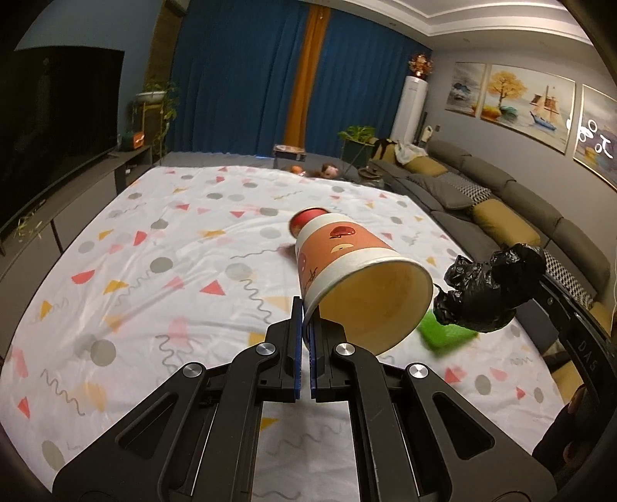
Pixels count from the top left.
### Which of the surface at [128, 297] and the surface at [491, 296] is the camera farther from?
The surface at [128, 297]

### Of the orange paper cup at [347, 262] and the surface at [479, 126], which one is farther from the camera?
The surface at [479, 126]

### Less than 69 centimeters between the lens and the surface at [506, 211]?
No

